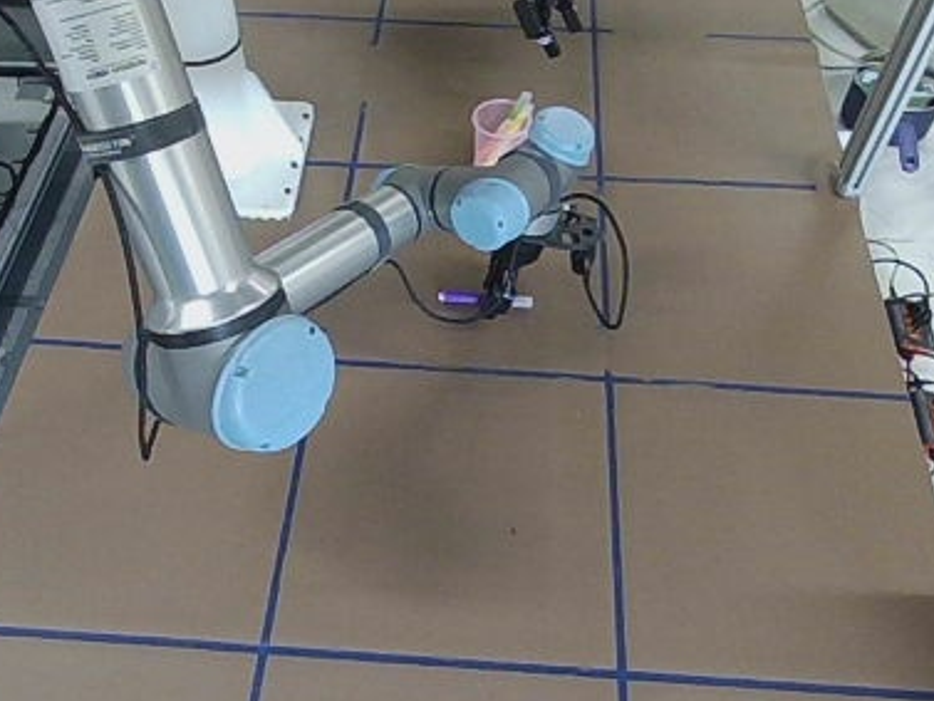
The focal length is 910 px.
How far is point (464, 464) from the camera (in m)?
1.160
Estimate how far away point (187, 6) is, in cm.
120.6
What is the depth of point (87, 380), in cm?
122.9
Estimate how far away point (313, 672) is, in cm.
100.9
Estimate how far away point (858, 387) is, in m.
1.228
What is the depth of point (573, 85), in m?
1.606
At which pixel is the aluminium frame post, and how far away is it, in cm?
(912, 73), 124.2 cm
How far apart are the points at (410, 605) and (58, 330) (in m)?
0.640
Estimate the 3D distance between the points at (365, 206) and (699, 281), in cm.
56.7
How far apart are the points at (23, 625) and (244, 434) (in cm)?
49.6
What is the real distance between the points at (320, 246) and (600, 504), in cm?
46.5
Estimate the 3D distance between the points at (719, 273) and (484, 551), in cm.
57.3
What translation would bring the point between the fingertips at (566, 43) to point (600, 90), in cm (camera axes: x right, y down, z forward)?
8.2, 2.3, 15.3
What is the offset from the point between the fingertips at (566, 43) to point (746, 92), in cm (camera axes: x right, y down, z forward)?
33.5, 3.0, 14.7
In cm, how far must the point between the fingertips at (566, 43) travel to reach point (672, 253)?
38.1
